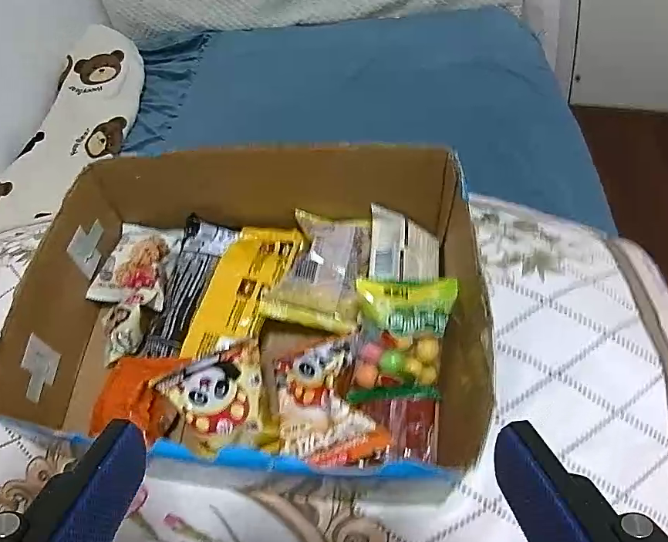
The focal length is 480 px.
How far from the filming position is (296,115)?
1.172m

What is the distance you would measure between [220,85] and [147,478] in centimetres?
124.7

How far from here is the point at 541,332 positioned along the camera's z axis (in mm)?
364

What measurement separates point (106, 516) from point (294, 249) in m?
0.342

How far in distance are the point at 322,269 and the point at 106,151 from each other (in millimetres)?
1093

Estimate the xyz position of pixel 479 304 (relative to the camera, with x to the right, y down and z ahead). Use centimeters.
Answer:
(9.2, 2.0, 29.0)

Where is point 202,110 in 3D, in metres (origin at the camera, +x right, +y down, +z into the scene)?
(-0.370, -0.460, 1.268)

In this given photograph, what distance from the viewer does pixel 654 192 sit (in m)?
1.403

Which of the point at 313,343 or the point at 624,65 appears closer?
the point at 313,343

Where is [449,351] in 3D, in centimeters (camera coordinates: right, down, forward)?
(8.4, 5.8, 33.8)

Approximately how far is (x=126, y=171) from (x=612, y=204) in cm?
150.0

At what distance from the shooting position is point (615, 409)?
1.031 ft

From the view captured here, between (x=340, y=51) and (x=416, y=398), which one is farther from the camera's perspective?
(x=340, y=51)

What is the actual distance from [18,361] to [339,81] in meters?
1.129

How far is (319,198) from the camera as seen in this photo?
416 mm

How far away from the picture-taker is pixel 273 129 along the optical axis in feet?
3.779

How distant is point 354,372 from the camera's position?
0.332m

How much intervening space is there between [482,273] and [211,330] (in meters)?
0.209

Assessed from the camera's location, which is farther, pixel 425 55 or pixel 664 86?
pixel 664 86

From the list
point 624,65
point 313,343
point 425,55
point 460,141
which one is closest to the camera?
point 313,343

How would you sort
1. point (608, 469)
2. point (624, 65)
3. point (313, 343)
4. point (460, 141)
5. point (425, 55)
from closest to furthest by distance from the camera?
point (608, 469) → point (313, 343) → point (460, 141) → point (425, 55) → point (624, 65)

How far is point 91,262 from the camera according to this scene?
1.355 ft

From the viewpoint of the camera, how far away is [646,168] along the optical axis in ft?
4.830
